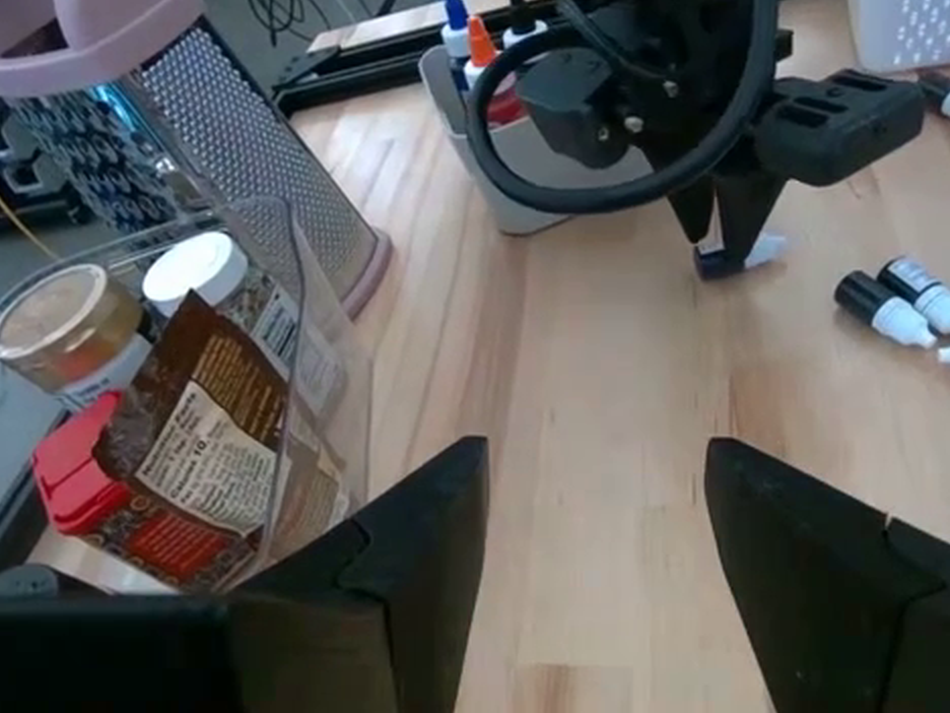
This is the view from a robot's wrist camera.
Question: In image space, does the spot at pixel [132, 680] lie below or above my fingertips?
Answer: In the picture, the spot at pixel [132, 680] is below the fingertips.

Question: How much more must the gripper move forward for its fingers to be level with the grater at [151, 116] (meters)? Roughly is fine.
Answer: Estimated 0.23 m.

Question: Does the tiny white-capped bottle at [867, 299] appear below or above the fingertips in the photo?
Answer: In the photo, the tiny white-capped bottle at [867, 299] is above the fingertips.

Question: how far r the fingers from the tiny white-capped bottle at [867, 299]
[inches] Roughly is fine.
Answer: The gap is 9 in.

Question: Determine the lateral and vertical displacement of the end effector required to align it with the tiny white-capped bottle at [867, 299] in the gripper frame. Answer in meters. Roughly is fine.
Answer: The gripper should go 0.14 m right and 0.02 m down.

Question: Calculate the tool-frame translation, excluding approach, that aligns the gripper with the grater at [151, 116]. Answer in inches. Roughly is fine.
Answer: In gripper coordinates, pointing the fingers straight at the grater at [151, 116] calls for a shift of 8 in left and 2 in up.

